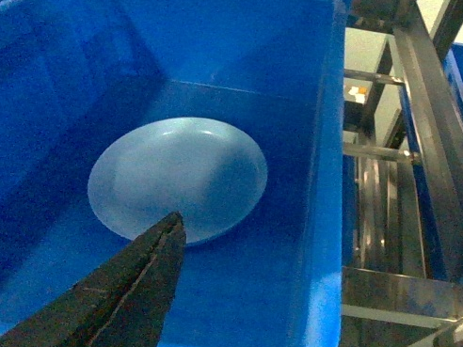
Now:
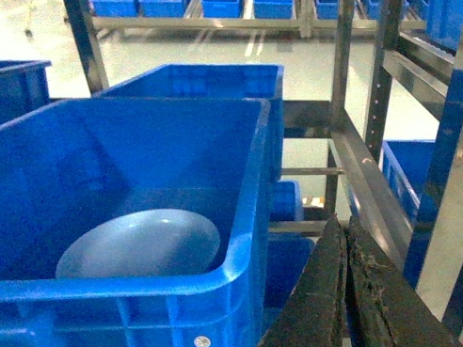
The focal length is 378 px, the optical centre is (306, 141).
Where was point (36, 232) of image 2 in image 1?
[63, 126]
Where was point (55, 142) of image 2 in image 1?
[77, 19]
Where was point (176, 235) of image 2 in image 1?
[217, 154]
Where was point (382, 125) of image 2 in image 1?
[457, 27]
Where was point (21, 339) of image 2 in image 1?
out of view
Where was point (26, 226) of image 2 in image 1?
[52, 120]
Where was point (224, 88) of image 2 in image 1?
out of view
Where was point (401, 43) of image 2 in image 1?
out of view
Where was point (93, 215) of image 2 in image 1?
[125, 110]
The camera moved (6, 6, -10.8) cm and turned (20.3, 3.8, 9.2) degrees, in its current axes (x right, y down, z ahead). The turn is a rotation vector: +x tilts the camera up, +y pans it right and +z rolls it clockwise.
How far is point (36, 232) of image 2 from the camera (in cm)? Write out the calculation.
In image 1: (63, 126)
Lens distortion: small
Without the rotation = (63, 126) rotated by (-20.3, -3.8, -9.2) degrees = (19, 314)
Parallax in y = 314 − 232 = 82 px
Pixels from centre = 314 − 141 = 173 px
Depth = (focal length × move down − pixels from centre × move ahead) / parallax = (378 × 6 − 173 × (-10.8)) / 82 = (2268 − (-1868.4)) / 82 = 4136.4 / 82 = 50.4 cm
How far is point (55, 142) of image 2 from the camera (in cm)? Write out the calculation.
In image 1: (77, 19)
Lens distortion: small
Without the rotation = (77, 19) rotated by (-20.3, -3.8, -9.2) degrees = (43, 194)
Parallax in y = 194 − 142 = 52 px
Pixels from centre = 194 − 141 = 53 px
Depth = (focal length × move down − pixels from centre × move ahead) / parallax = (378 × 6 − 53 × (-10.8)) / 52 = (2268 − (-572.4)) / 52 = 2840.4 / 52 = 54.6 cm
